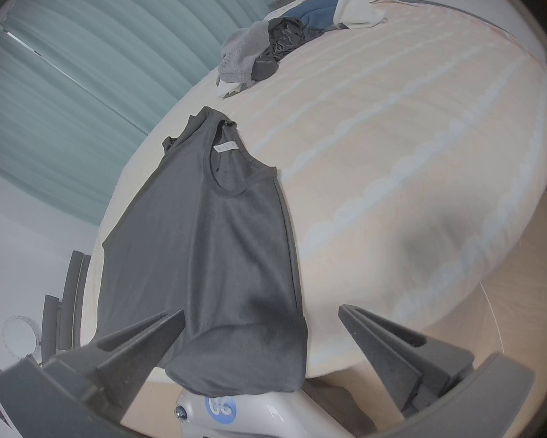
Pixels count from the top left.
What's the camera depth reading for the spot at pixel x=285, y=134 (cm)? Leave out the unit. 20.1
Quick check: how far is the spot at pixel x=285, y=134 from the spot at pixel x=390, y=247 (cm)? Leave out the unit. 17.1
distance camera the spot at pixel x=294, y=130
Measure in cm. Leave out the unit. 19.6
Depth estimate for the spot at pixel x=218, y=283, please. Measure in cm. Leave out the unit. 14.5
